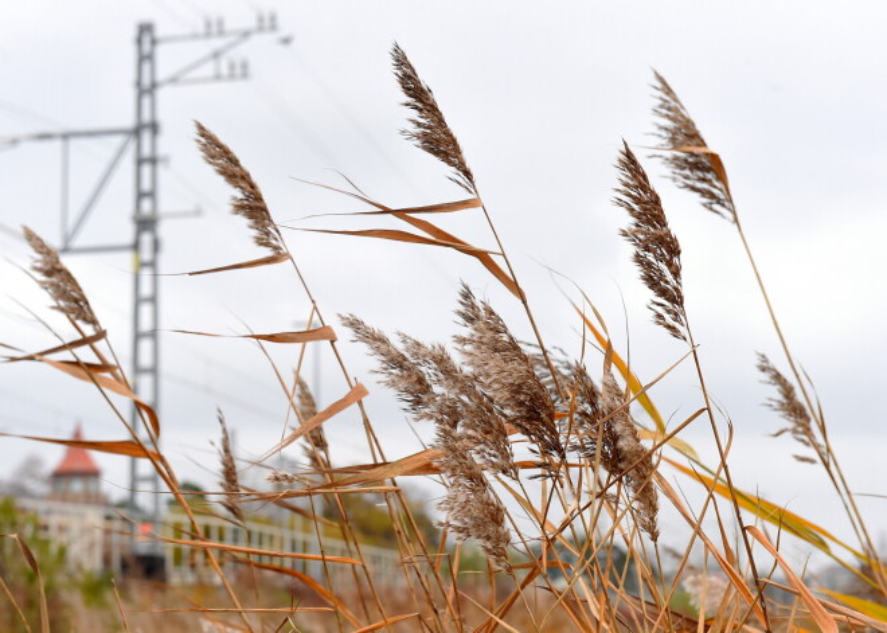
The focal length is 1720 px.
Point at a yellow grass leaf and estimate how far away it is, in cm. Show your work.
Pixel: (402, 238)
Endpoints: (299, 229), (492, 251)
Apparent size = √((492 - 299)² + (251 - 229)²) = 194 px
Physical size ≈ 20.9 cm
Distance from the camera = focal length × physical size / apparent size = 1720 × 20.9 / 194 = 185.3 cm
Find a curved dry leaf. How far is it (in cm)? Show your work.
Pixel: (433, 233)
Endpoints: (296, 179), (522, 292)
Apparent size = √((522 - 296)² + (292 - 179)²) = 253 px
Physical size ≈ 27.1 cm
Distance from the camera = focal length × physical size / apparent size = 1720 × 27.1 / 253 = 184.2 cm
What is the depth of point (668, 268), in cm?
174.5
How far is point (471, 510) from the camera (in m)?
1.60
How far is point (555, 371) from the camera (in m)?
1.76
